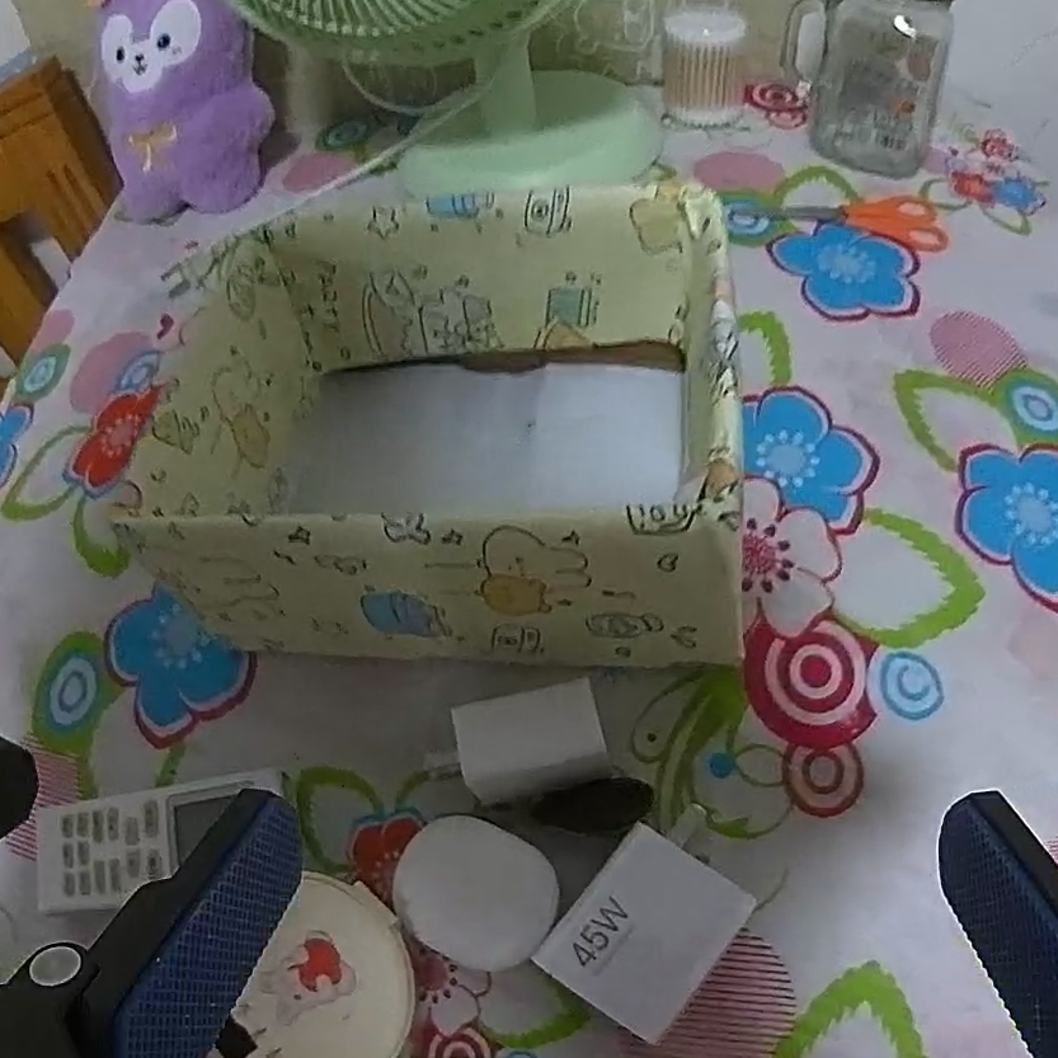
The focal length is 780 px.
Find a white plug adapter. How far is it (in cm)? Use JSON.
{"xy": [529, 738], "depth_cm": 23.4}
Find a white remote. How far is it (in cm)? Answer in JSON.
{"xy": [130, 837], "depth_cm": 23.6}
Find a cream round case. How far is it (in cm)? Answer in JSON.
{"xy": [325, 992], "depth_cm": 19.5}
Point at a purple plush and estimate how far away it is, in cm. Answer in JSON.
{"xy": [167, 78], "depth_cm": 36.8}
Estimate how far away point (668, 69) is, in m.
0.44
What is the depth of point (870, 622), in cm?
28.4
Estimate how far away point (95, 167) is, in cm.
46.2
